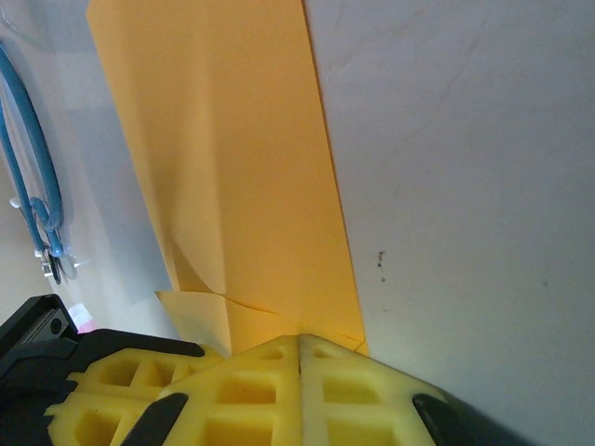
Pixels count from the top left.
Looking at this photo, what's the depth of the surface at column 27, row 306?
That's 14.0 cm.
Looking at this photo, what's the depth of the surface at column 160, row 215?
That's 13.9 cm.
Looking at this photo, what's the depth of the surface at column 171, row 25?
That's 9.4 cm.
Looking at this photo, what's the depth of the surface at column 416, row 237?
That's 5.9 cm.
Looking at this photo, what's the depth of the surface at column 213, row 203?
That's 10.5 cm.
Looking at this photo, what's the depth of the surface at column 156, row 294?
That's 17.2 cm.
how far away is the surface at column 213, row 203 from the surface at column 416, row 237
Around 6.4 cm.
